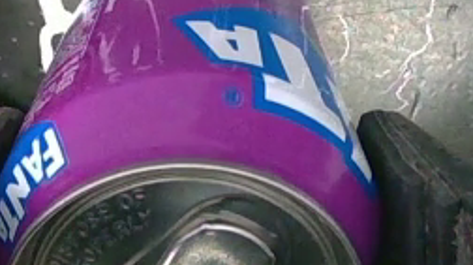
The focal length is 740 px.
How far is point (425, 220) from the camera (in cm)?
10.7
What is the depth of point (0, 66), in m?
0.236
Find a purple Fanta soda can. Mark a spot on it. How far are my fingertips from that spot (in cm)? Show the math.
Where the fingertips would meet: pixel (197, 124), depth ≈ 14.9 cm
Purple Fanta soda can: pixel (184, 222), depth ≈ 10.5 cm
Forward = object depth - fingertip depth = 10.5 - 14.9 = -4.4 cm
Right of the fingertips ≈ 0.1 cm
Down from the fingertips ≈ 0.9 cm
Straight-line distance = sqrt(forward^2 + right^2 + down^2) = sqrt((-4.4)^2 + 0.1^2 + 0.9^2) = 4.5 cm
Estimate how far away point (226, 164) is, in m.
0.102
